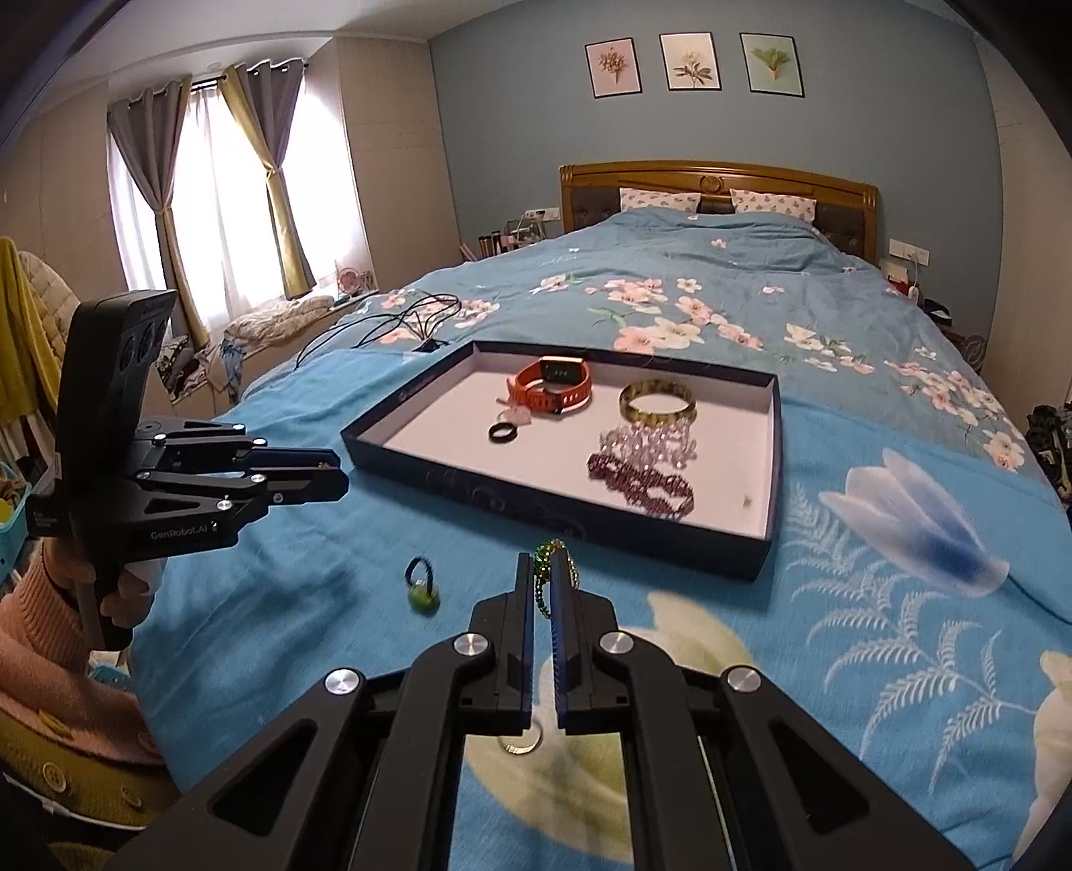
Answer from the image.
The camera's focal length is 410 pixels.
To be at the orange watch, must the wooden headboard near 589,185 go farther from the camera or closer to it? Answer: closer
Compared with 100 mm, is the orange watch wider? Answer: No
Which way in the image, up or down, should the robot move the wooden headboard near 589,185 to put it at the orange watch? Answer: down
